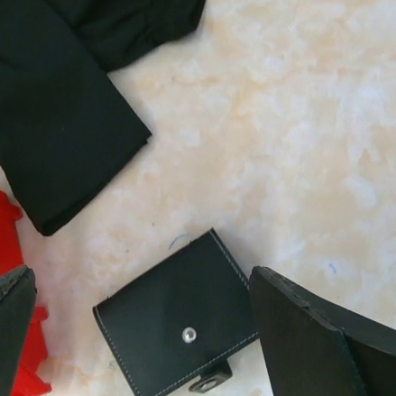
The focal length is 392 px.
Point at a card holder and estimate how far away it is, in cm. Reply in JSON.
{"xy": [178, 316], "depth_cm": 26.1}
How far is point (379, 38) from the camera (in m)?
0.29
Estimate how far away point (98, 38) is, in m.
0.34
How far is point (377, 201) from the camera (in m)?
0.26
